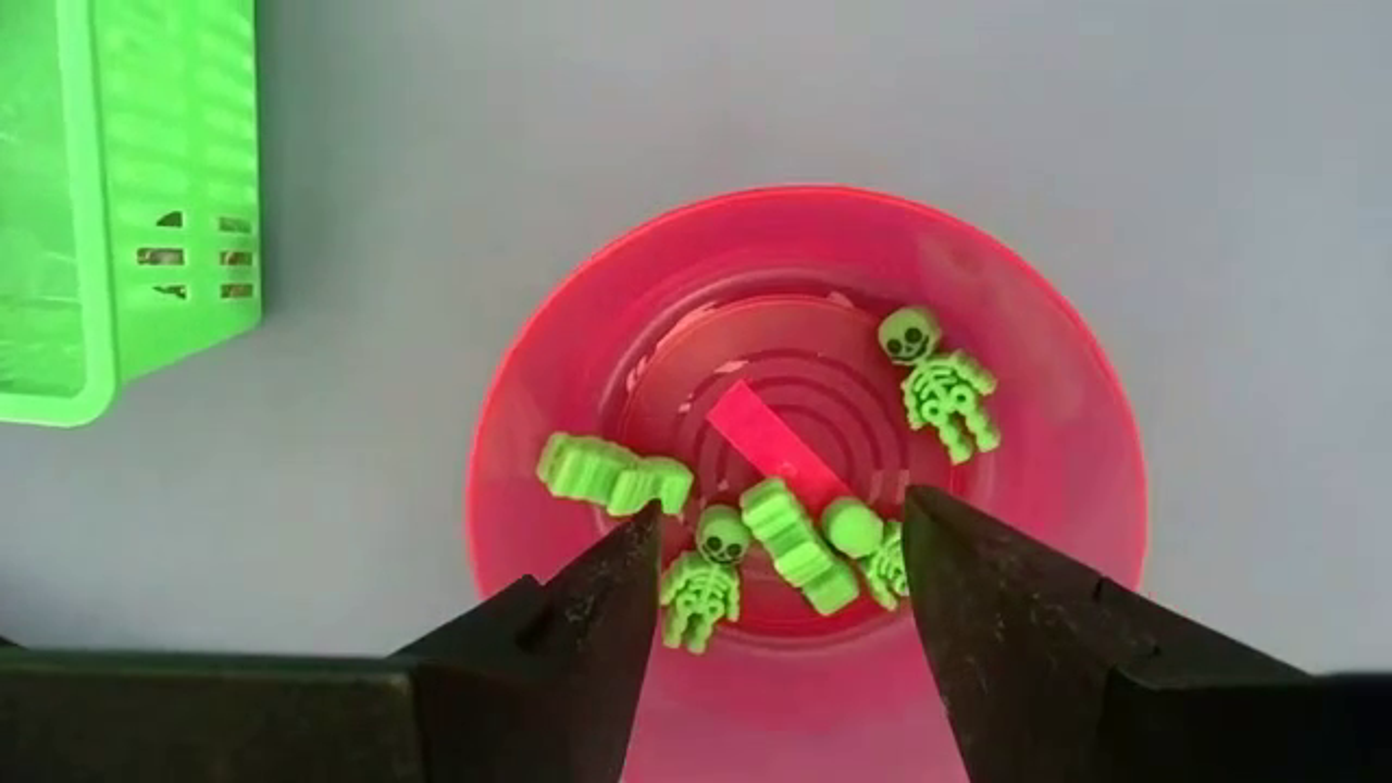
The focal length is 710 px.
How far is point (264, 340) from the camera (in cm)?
17.0
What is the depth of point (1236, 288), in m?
0.157
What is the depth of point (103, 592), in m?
0.184
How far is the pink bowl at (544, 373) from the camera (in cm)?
12.2
